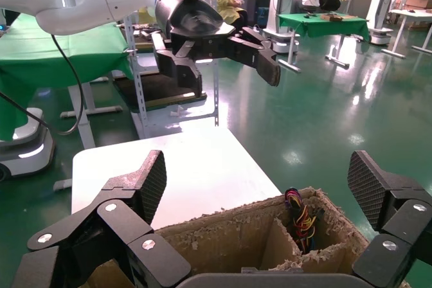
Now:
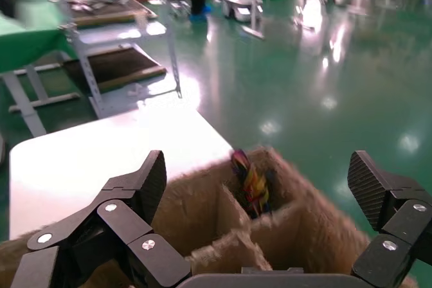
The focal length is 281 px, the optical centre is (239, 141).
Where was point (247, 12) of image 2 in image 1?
[284, 45]
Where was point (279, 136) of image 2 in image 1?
[306, 168]
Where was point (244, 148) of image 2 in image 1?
[271, 176]
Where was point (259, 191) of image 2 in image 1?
[308, 227]
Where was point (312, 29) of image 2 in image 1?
[347, 66]
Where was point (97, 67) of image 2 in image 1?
[145, 86]
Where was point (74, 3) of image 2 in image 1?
[134, 28]
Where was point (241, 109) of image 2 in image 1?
[271, 138]
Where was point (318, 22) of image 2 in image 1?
[352, 60]
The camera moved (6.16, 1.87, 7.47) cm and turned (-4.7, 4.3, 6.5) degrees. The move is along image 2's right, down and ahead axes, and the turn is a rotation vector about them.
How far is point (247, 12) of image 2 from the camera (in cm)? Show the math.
Match in image 1: (284, 45)
Lens distortion: small
With the camera's turn undone = (284, 45) rotated by (4.7, -4.3, -6.5) degrees = (251, 16)
Shift in x = 251 - 247 = 4 px, too small to triangulate
Depth ≈ 421.5 cm
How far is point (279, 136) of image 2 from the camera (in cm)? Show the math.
Match in image 1: (306, 168)
Lens distortion: small
With the camera's turn undone = (306, 168) rotated by (4.7, -4.3, -6.5) degrees = (285, 138)
Shift in x = 285 - 279 = 6 px, too small to triangulate
Depth ≈ 208.6 cm
